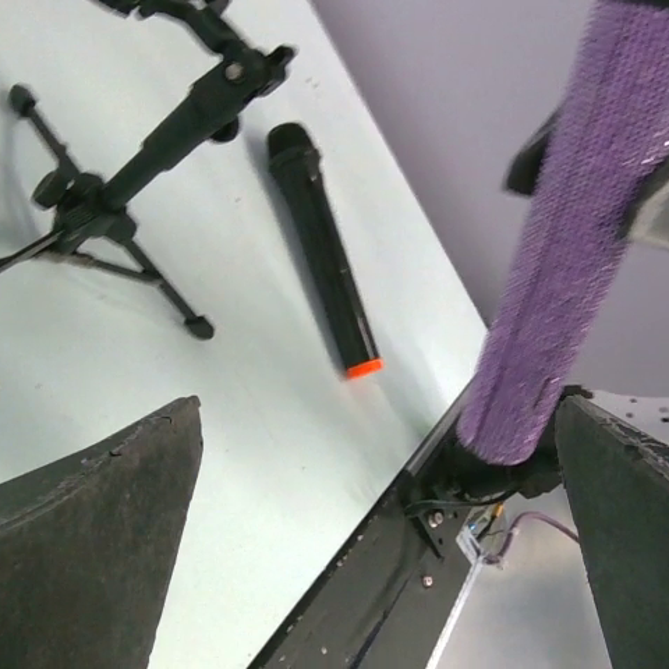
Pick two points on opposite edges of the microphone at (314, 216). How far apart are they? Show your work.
Actual span ≈ 23.9 cm
Edges: (281, 126), (372, 372)
Span in pixels = √((372 - 281)² + (372 - 126)²) = 262 px
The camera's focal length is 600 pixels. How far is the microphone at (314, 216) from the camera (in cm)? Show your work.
Distance from the camera = focal length · actual span / span in pixels = 600 · 23.9 / 262 = 54.7 cm
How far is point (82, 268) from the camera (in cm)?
37.4
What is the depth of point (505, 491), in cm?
56.8
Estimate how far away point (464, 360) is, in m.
0.734
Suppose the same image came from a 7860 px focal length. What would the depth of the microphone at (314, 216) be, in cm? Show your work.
Distance from the camera = focal length · actual span / span in pixels = 7860 · 23.9 / 262 = 717.0 cm
